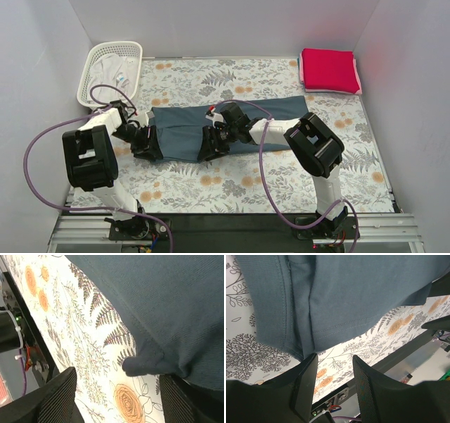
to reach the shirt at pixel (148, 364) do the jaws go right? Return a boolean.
True

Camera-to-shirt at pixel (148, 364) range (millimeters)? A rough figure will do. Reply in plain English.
About 134 millimetres from the camera.

